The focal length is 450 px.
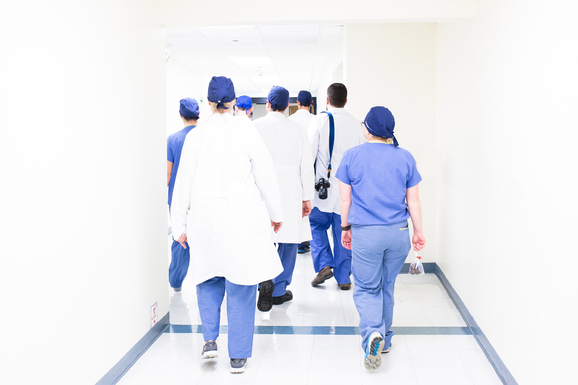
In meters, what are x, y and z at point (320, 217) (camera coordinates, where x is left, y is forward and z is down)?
(-0.26, 3.75, 0.21)

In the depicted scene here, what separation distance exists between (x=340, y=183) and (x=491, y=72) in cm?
102

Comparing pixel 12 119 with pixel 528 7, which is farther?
pixel 528 7

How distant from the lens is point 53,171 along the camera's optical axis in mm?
1736

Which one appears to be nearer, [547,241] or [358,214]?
[547,241]

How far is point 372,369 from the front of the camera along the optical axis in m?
2.39

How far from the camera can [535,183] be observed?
1.91m

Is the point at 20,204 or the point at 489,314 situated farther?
the point at 489,314

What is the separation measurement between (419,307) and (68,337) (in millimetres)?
2358

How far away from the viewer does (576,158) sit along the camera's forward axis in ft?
5.17

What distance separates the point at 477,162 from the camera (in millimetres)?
2752

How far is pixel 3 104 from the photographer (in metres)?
1.47

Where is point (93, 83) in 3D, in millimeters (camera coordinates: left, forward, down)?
(885, 2043, -495)

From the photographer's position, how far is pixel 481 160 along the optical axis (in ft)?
8.69

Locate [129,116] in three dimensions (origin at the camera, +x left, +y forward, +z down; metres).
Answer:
(0.86, 2.42, -0.41)

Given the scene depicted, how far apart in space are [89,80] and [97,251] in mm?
774

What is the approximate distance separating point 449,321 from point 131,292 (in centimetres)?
203

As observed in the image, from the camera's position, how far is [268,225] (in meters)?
2.40

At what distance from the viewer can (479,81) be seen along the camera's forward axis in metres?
2.68

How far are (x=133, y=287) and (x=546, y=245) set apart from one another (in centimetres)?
202

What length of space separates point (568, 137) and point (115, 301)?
6.92 ft

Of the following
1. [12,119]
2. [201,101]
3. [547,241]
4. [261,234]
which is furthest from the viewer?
[201,101]

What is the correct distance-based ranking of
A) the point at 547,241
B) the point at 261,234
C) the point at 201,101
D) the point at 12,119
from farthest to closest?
the point at 201,101
the point at 261,234
the point at 547,241
the point at 12,119
